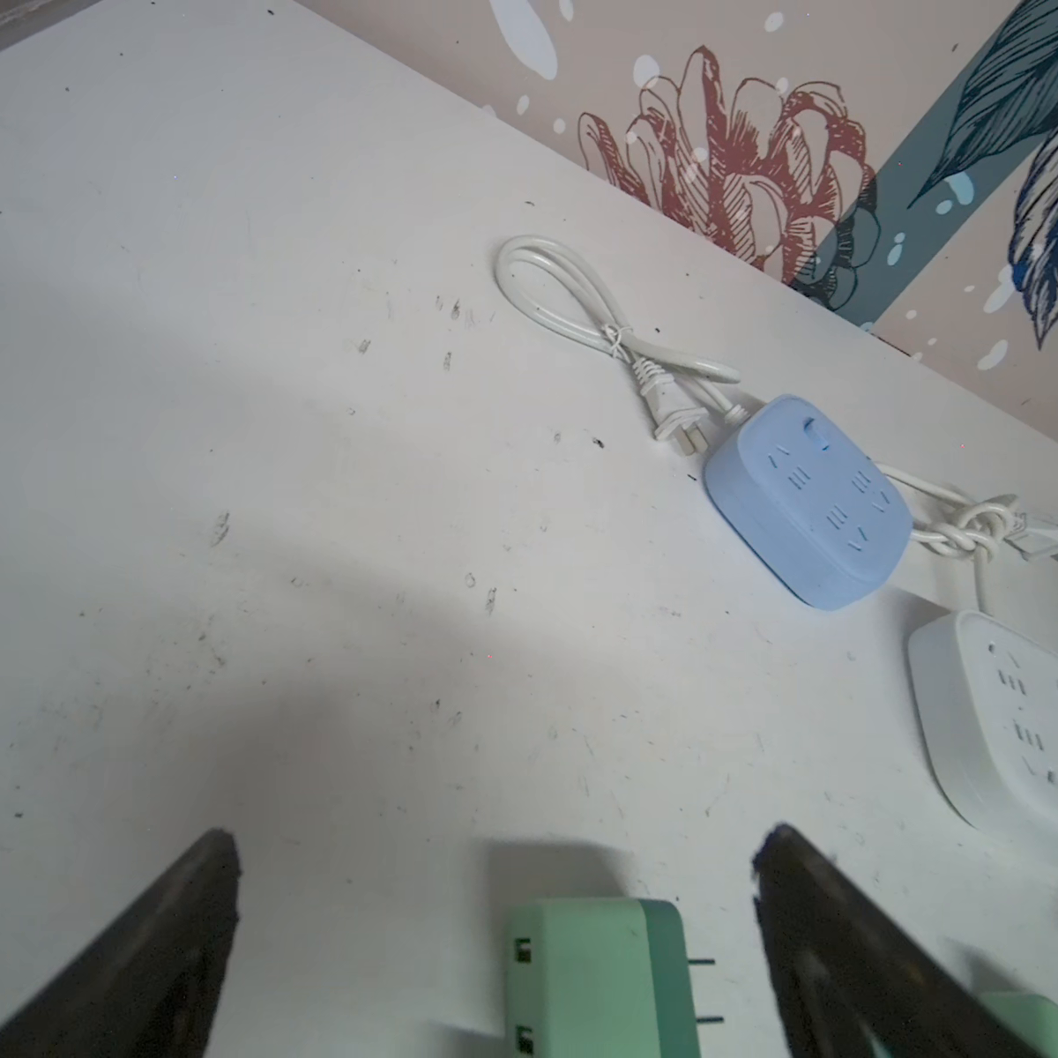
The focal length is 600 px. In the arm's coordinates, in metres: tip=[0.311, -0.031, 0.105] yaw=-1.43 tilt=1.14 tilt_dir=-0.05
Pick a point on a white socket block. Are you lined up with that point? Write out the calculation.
White socket block: pixel (1024, 755)
Spot straight below the gripper: (357, 915)
Error right in the picture ≈ 0.275 m
Error up in the picture ≈ 0.059 m
Picture right, in the arm's axes = (cos(yaw), sin(yaw)) = (cos(-1.43), sin(-1.43)) = (0.140, -0.990)
Picture up, in the arm's axes = (-sin(yaw), cos(yaw)) = (0.990, 0.140)
Move = error right · picture right + error up · picture up = 0.275 · (0.140, -0.990) + 0.059 · (0.990, 0.140) = (0.097, -0.264) m
Target = tip + move = (0.311, -0.031) + (0.097, -0.264) = (0.408, -0.295) m
Length of the move = √(0.097² + (-0.264)²) = 0.281 m
Lined up (within 0.02 m)? 0.281 ≥ 0.02, so no
